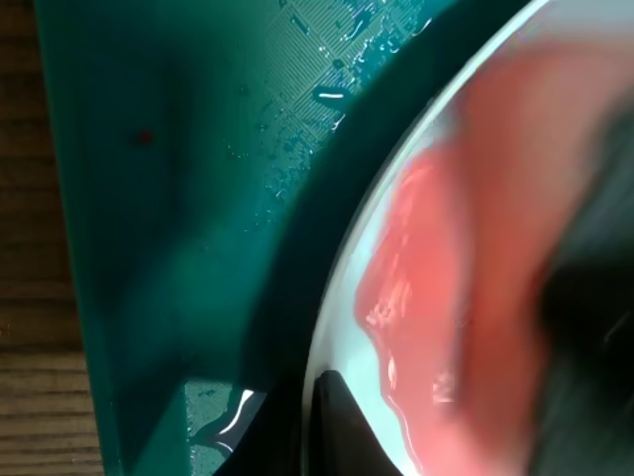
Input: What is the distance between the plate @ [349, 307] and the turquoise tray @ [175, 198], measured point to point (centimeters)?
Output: 4.1 cm.
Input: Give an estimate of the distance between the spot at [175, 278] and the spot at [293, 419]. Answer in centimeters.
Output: 3.5 cm.
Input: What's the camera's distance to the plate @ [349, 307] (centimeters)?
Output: 9.1 cm.
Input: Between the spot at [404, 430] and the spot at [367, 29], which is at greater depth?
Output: The spot at [404, 430].
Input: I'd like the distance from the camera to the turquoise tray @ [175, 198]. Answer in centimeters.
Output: 7.9 cm.
